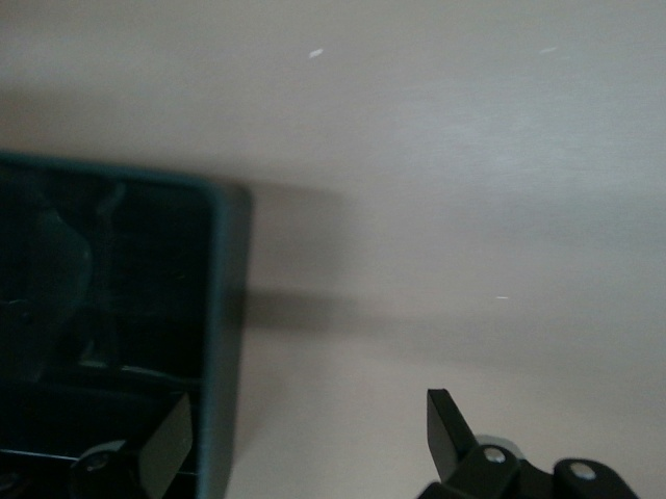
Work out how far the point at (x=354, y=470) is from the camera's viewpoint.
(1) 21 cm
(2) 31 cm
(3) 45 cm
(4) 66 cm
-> 2
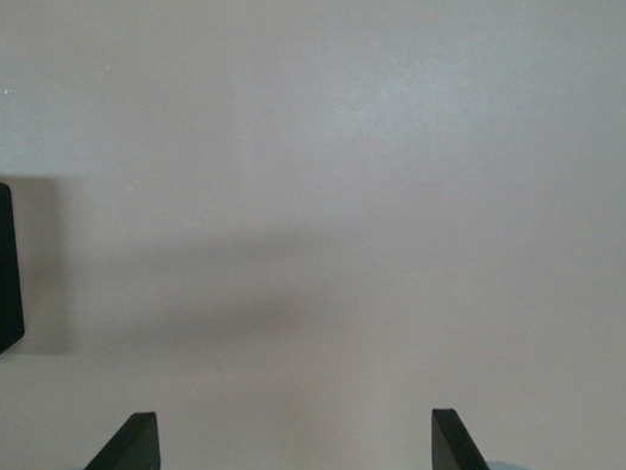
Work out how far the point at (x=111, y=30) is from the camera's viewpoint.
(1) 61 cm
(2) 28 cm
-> 1
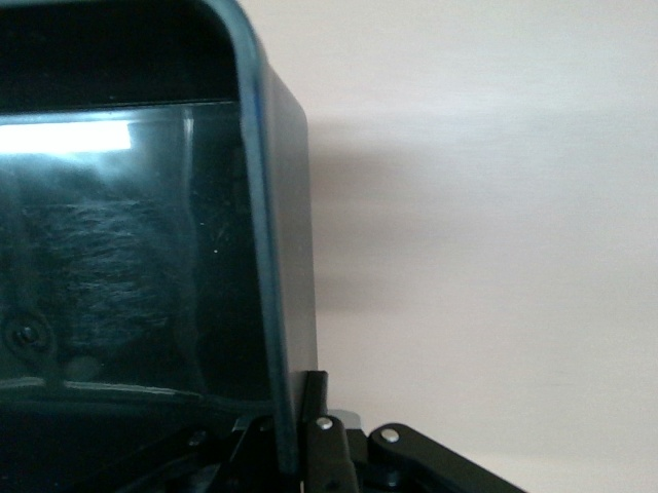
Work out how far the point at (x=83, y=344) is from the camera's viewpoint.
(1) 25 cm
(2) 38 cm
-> 1
